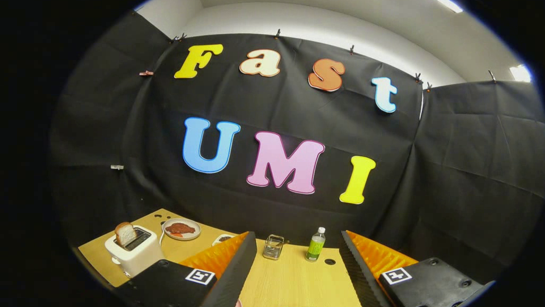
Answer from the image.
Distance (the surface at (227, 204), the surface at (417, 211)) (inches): 41.3
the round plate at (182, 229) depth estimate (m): 0.698
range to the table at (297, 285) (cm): 44.7
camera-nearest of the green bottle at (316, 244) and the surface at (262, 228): green bottle at (316, 244)
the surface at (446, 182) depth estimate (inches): 20.7
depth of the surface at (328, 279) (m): 0.476
